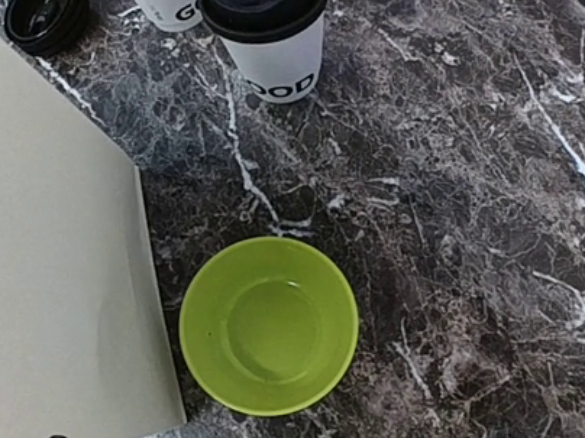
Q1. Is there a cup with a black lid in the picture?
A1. Yes, there is.

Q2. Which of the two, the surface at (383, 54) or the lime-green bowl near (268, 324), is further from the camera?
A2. surface at (383, 54)

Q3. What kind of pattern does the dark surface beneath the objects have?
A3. A veined, marble-like pattern

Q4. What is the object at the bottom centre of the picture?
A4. A green bowl

